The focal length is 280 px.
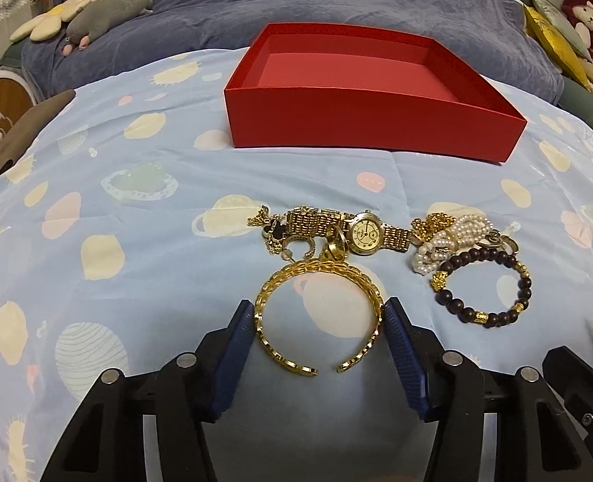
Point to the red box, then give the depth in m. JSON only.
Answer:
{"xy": [367, 127], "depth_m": 0.180}

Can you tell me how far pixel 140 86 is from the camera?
0.283 m

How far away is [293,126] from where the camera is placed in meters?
0.182

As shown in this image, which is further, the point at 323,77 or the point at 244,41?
the point at 244,41

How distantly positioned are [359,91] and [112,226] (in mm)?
183

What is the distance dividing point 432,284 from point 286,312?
76 mm

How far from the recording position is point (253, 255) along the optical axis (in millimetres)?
144

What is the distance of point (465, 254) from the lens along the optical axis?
0.449 ft

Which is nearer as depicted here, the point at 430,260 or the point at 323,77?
the point at 430,260

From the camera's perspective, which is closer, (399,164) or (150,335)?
(150,335)

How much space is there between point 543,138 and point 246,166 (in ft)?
1.246

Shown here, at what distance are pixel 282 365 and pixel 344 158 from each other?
5.61 inches

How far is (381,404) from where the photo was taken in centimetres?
10.0

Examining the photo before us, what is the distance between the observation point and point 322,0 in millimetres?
671

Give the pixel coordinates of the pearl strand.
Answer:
(443,241)

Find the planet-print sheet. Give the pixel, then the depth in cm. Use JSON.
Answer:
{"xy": [97, 187], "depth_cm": 17.6}

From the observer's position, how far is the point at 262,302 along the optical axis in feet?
0.417

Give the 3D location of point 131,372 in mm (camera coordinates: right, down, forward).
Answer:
(-81, 62, 105)

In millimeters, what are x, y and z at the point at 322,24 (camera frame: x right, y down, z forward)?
(27, -291, 288)

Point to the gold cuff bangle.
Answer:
(319, 321)

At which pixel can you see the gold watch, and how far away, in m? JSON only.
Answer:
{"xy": [367, 237], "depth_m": 0.144}

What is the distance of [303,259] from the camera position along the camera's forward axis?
0.466 ft

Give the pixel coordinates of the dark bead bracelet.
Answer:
(483, 286)
